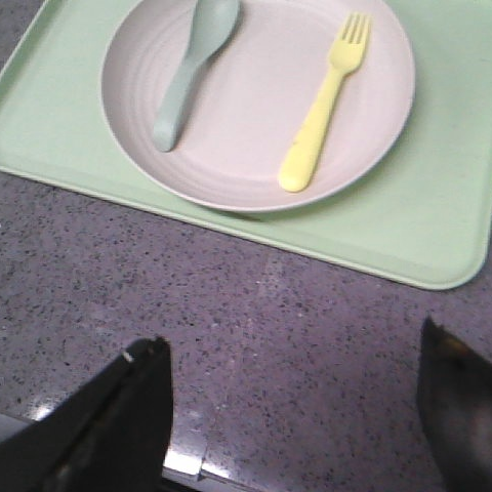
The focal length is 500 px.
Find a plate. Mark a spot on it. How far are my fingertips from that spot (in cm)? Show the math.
Where the fingertips would meet: at (294, 372), depth ~ 11.7 cm
Plate: at (256, 91), depth ~ 38.9 cm
Ahead = object depth - fingertip depth = 38.9 - 11.7 = 27.2 cm
Right of the fingertips ~ -2.2 cm
Down from the fingertips ~ -14.2 cm
Distance = sqrt(ahead**2 + right**2 + down**2) = sqrt(27.2**2 + (-2.2)**2 + (-14.2)**2) = 30.8 cm
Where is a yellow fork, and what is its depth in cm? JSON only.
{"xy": [347, 50], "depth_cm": 39.8}
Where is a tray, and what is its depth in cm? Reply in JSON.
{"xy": [411, 224], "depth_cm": 34.4}
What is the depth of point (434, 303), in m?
0.33
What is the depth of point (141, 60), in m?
0.39
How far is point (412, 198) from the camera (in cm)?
35.2
